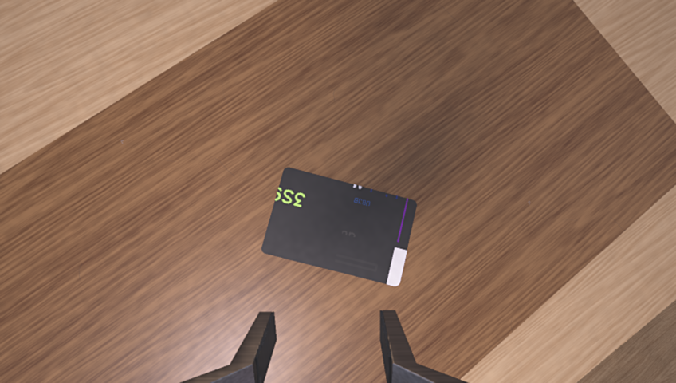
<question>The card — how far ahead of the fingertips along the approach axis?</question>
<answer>8.4 centimetres</answer>
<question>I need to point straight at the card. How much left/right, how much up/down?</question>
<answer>right: 0.3 centimetres and up: 0.5 centimetres</answer>
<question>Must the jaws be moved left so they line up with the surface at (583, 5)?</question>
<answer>no</answer>
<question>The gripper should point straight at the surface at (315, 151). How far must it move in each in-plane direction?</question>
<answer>left: 1.3 centimetres and up: 4.9 centimetres</answer>
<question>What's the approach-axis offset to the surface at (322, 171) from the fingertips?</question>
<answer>9.6 centimetres</answer>
